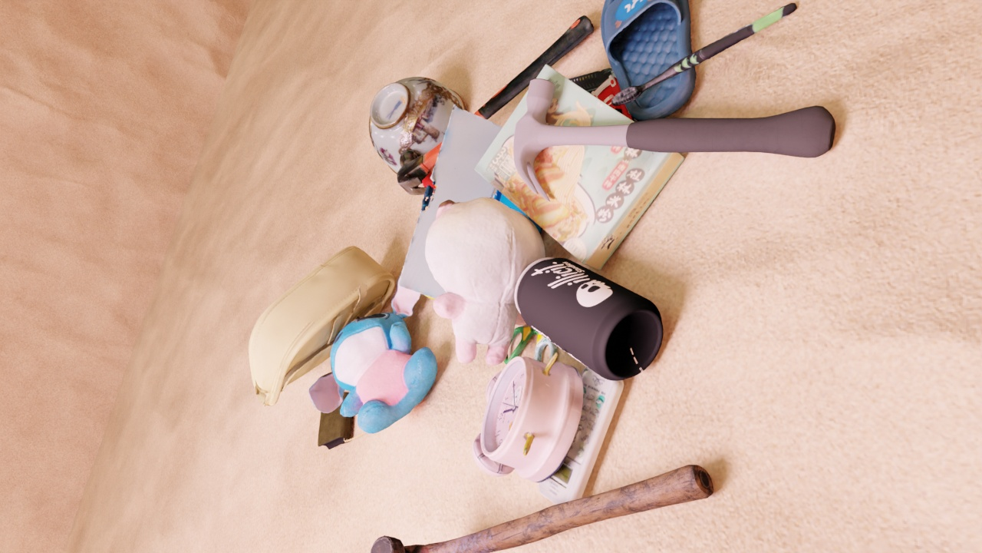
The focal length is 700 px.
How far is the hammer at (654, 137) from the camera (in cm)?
65.9
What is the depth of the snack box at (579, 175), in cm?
75.2
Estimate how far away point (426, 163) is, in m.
0.92
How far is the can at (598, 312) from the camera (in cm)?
67.3
